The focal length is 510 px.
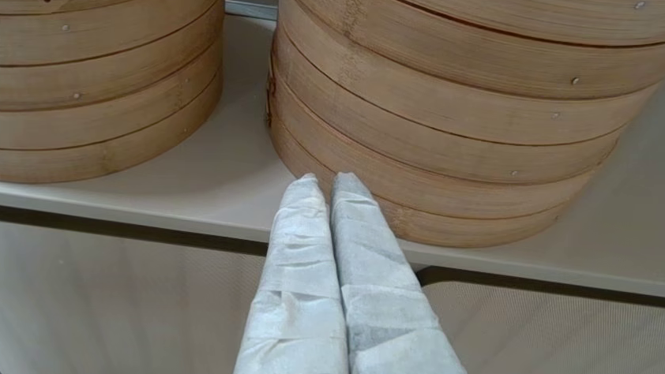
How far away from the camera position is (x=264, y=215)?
0.328 m

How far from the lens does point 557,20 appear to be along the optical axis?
223 mm

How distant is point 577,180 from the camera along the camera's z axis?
12.60 inches

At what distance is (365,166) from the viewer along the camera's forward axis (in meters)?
0.301

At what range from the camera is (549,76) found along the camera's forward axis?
0.796 ft

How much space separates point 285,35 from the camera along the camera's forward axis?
1.025 feet
